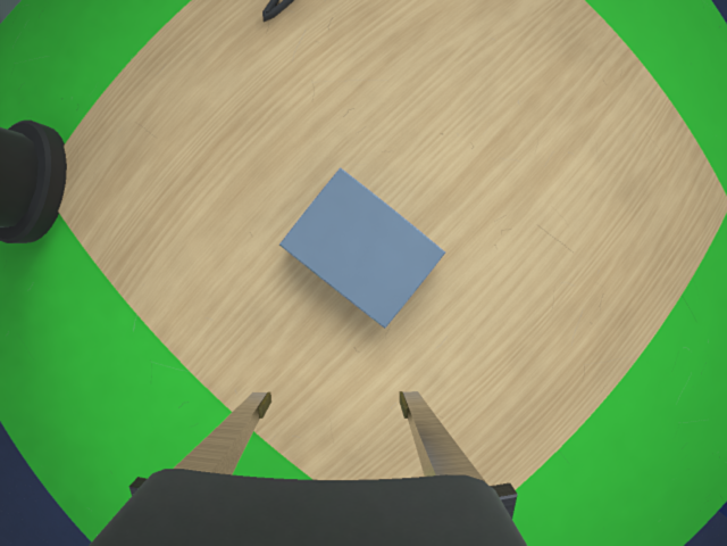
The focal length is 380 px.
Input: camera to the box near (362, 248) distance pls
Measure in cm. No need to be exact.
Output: About 18 cm.
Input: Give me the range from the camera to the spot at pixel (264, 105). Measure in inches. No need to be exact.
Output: About 8 in from the camera.
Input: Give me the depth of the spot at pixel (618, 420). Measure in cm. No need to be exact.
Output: 22 cm or so.
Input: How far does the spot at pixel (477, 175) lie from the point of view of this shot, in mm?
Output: The depth is 205 mm.
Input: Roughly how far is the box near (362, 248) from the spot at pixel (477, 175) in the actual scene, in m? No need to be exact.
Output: It comes to 0.08 m.
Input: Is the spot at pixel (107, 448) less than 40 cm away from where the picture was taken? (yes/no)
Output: yes
